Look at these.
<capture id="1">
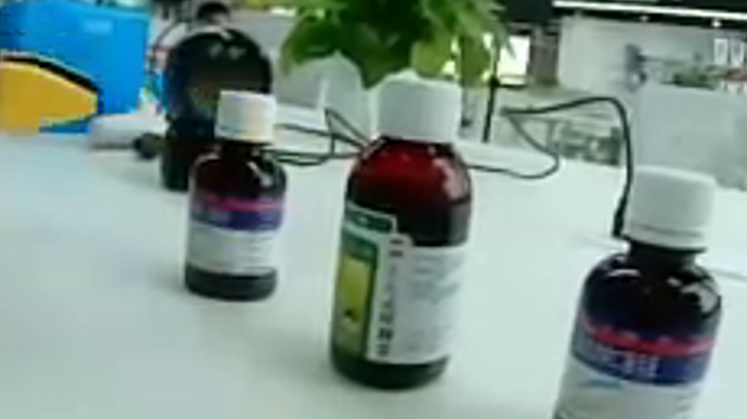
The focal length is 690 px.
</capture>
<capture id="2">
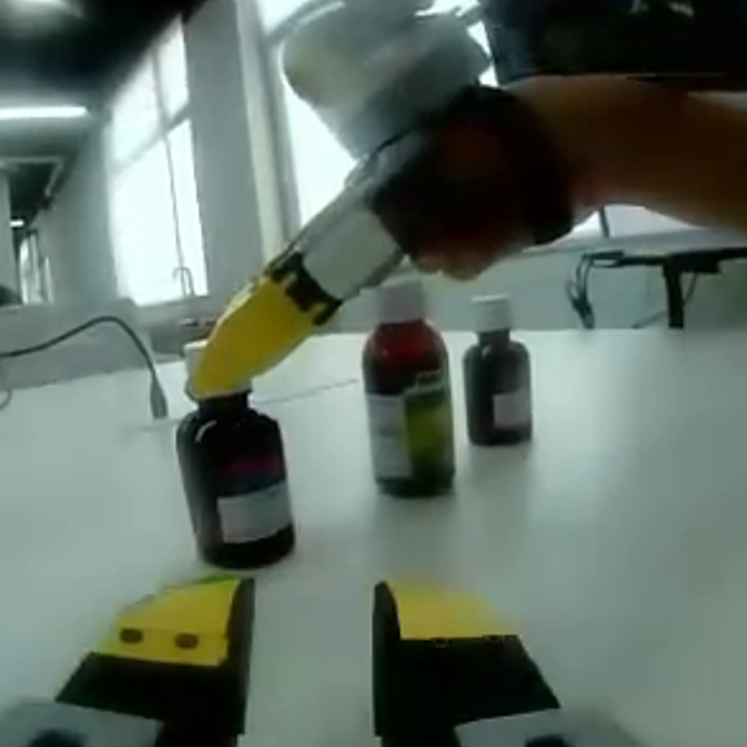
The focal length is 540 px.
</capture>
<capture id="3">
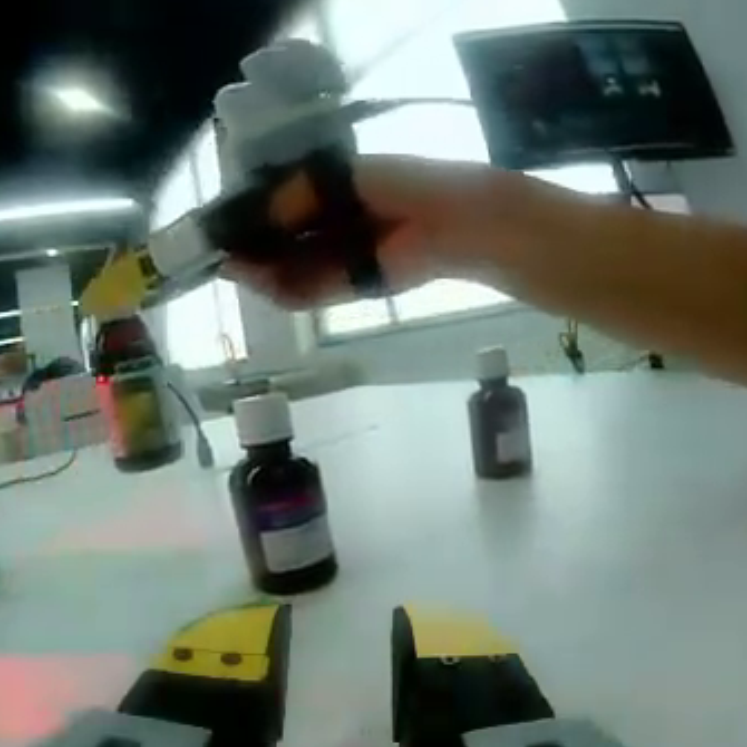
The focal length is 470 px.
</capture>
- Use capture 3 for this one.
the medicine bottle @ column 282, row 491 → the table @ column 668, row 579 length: 184 mm
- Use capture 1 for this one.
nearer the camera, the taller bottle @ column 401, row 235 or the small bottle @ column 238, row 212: the taller bottle
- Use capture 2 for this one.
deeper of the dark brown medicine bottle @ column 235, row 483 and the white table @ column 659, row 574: the dark brown medicine bottle
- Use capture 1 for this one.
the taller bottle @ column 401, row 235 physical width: 45 mm
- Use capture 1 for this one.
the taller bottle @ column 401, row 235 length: 116 mm
